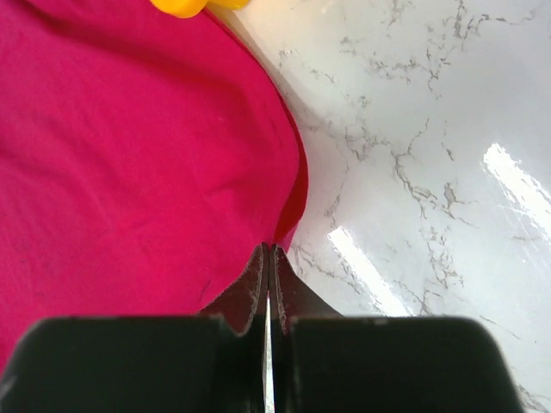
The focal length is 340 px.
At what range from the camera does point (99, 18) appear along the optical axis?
254mm

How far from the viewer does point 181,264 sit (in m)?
0.282

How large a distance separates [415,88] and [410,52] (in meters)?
0.018

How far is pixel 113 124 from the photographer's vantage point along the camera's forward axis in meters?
0.278

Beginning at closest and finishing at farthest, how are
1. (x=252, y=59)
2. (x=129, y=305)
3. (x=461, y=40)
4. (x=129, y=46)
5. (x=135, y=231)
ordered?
(x=461, y=40) → (x=252, y=59) → (x=129, y=46) → (x=135, y=231) → (x=129, y=305)

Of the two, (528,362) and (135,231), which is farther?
(135,231)

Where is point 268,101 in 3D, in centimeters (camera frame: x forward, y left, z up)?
(21.1, 0.4, 6.7)

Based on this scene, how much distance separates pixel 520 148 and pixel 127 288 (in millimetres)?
324

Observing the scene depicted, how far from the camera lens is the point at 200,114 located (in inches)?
9.18

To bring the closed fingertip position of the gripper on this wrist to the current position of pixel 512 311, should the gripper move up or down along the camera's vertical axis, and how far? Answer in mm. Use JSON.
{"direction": "down", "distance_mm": 35}

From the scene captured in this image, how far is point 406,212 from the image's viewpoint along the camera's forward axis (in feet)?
0.631

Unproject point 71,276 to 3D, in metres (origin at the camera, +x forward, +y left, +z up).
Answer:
(0.365, 0.222, -0.076)

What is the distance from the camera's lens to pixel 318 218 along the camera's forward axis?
8.61 inches

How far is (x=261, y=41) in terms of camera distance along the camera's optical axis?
0.210 m

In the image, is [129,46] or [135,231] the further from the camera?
[135,231]

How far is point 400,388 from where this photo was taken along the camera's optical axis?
0.097ft

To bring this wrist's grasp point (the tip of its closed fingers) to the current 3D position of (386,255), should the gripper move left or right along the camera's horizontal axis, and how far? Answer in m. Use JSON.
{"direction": "right", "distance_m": 0.070}

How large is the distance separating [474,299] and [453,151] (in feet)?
0.275

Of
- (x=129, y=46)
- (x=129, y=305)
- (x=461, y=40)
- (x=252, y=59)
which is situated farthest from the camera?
(x=129, y=305)

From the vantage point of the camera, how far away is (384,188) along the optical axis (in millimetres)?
195

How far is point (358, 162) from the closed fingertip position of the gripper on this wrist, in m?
0.086

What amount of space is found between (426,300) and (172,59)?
22.9cm

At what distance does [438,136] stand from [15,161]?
41.4cm

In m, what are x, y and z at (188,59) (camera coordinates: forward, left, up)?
(0.230, 0.058, 0.101)

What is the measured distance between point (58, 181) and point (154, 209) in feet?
0.422

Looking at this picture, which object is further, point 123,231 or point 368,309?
point 123,231

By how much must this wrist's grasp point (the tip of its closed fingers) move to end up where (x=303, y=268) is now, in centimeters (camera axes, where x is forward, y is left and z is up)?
(8.3, -2.2, -2.1)
